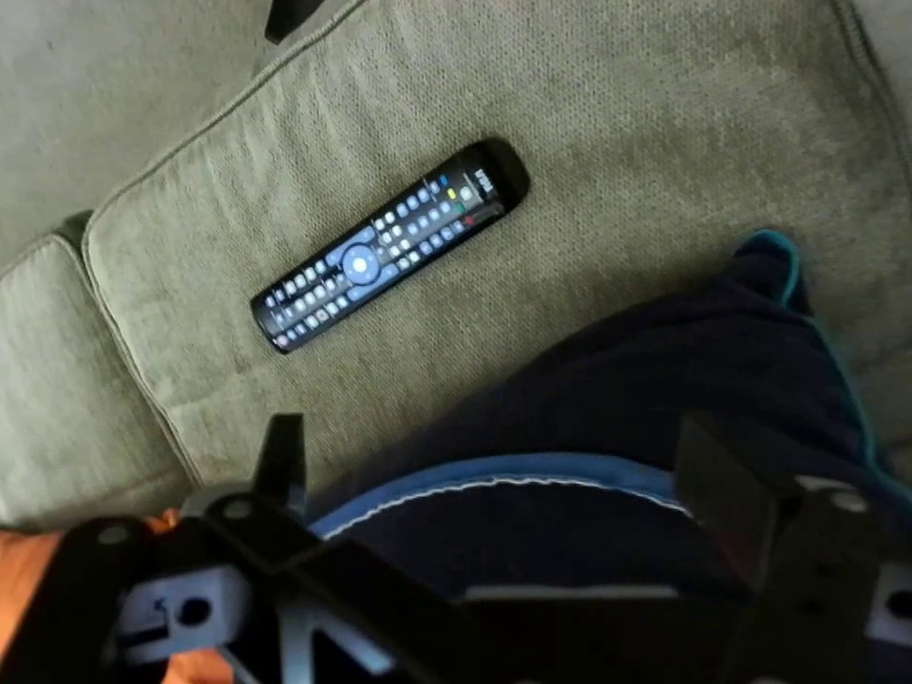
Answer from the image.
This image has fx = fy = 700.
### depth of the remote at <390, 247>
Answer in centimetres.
43.6

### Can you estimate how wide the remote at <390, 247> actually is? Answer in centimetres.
4.3

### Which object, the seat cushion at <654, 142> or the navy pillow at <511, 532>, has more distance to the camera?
seat cushion

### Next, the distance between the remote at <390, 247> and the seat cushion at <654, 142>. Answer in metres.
0.160

